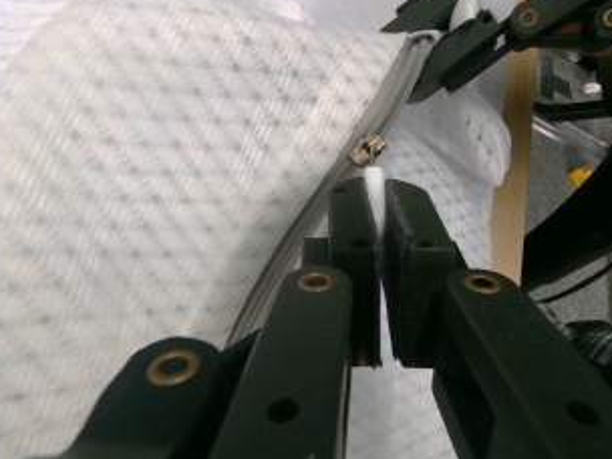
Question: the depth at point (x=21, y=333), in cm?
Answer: 11.7cm

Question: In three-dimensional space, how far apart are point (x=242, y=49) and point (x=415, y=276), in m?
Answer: 0.085m

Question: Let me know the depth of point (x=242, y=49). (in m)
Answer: 0.126m

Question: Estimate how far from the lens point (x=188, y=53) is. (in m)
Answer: 0.125m

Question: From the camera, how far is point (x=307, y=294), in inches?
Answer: 2.9in

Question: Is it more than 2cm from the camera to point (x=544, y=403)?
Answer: yep

